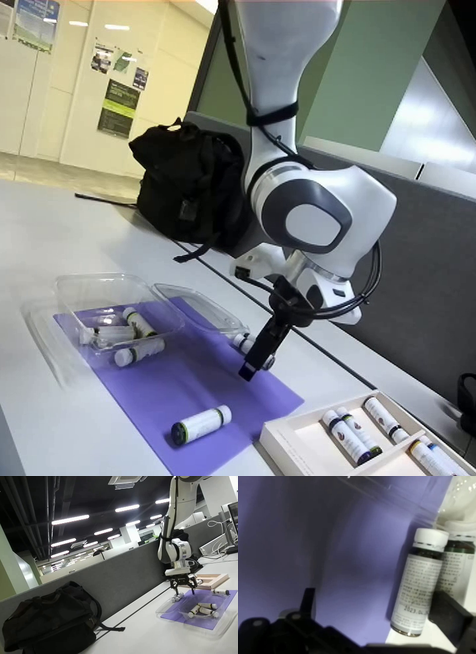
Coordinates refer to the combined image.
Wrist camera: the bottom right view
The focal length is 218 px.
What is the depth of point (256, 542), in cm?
16.0
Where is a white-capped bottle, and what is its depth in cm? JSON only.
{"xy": [417, 590], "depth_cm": 15.9}
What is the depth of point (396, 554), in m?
0.171
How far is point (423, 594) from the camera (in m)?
0.159
